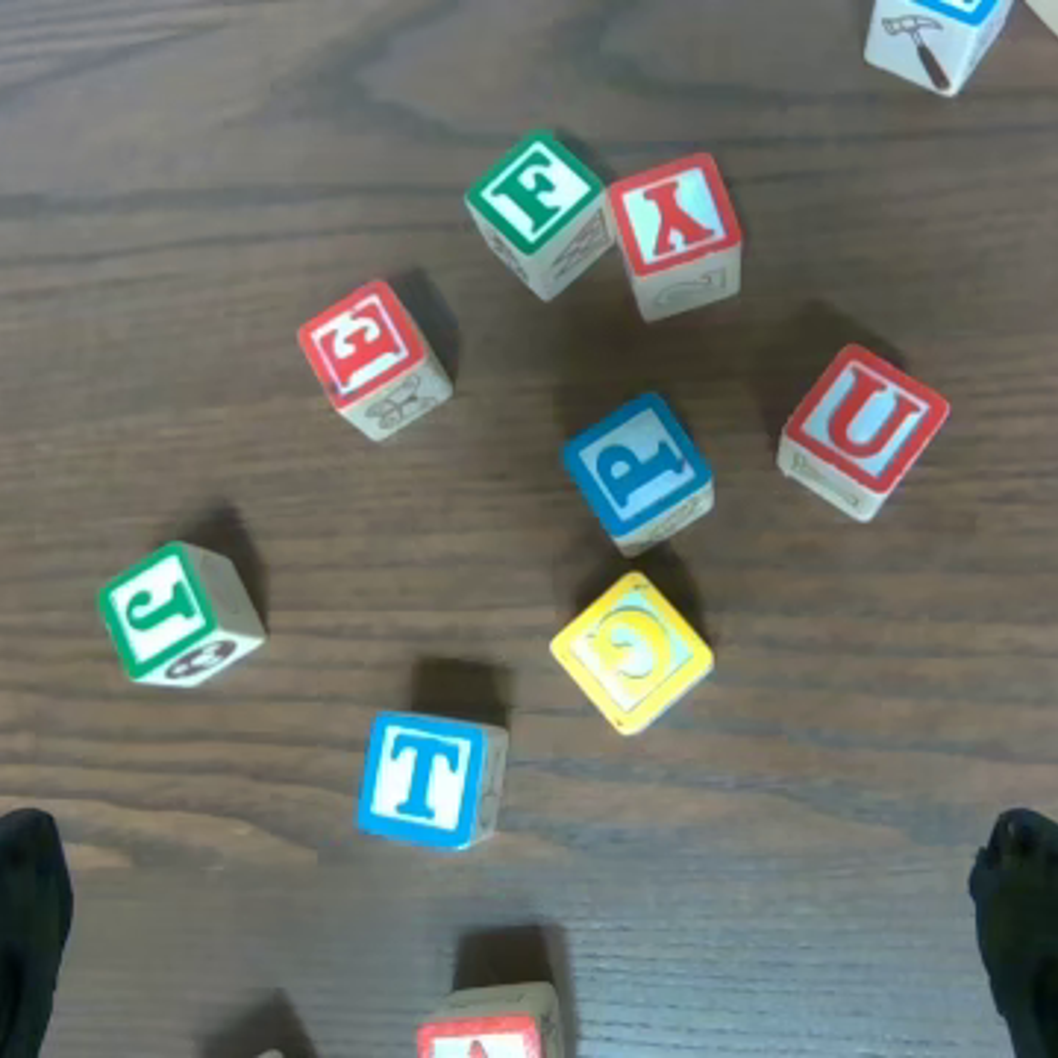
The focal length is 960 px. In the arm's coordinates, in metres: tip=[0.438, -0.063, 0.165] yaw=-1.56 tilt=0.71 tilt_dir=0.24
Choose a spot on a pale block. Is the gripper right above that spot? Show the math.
Pale block: at (933, 42)
Spot straight below the gripper: (627, 800)
Gap right in the image ≈ 0.089 m
Gap up in the image ≈ 0.203 m
Image right, in the arm's axes = (cos(yaw), sin(yaw)) = (cos(-1.56), sin(-1.56)) = (0.011, -1.000)
Image up, in the arm's axes = (-sin(yaw), cos(yaw)) = (1.000, 0.011)
Move = gap right · image right + gap up · image up = 0.089 · (0.011, -1.000) + 0.203 · (1.000, 0.011) = (0.204, -0.087) m
Target = tip + move = (0.438, -0.063) + (0.204, -0.087) = (0.642, -0.150) m
Length of the move = √(0.204² + (-0.087)²) = 0.222 m
Lined up (within 0.02 m)? 0.222 ≥ 0.02, so no
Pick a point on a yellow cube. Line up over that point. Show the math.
Yellow cube: at (633, 656)
Spot straight below the gripper: (627, 800)
Gap right in the image ≈ 0.004 m
Gap up in the image ≈ 0.035 m
Image right, in the arm's axes = (cos(yaw), sin(yaw)) = (cos(-1.56), sin(-1.56)) = (0.011, -1.000)
Image up, in the arm's axes = (-sin(yaw), cos(yaw)) = (1.000, 0.011)
Move = gap right · image right + gap up · image up = 0.004 · (0.011, -1.000) + 0.035 · (1.000, 0.011) = (0.035, -0.004) m
Target = tip + move = (0.438, -0.063) + (0.035, -0.004) = (0.473, -0.067) m
Length of the move = √(0.035² + (-0.004)²) = 0.035 m
Lined up already (within 0.02 m)? 0.035 ≥ 0.02, so no
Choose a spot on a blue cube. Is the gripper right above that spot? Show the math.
Blue cube: at (633, 459)
Spot straight below the gripper: (627, 800)
Gap right in the image ≈ 0.005 m
Gap up in the image ≈ 0.085 m
Image right, in the arm's axes = (cos(yaw), sin(yaw)) = (cos(-1.56), sin(-1.56)) = (0.011, -1.000)
Image up, in the arm's axes = (-sin(yaw), cos(yaw)) = (1.000, 0.011)
Move = gap right · image right + gap up · image up = 0.005 · (0.011, -1.000) + 0.085 · (1.000, 0.011) = (0.085, -0.004) m
Target = tip + move = (0.438, -0.063) + (0.085, -0.004) = (0.523, -0.067) m
Length of the move = √(0.085² + (-0.004)²) = 0.085 m
Lined up (within 0.02 m)? 0.085 ≥ 0.02, so no
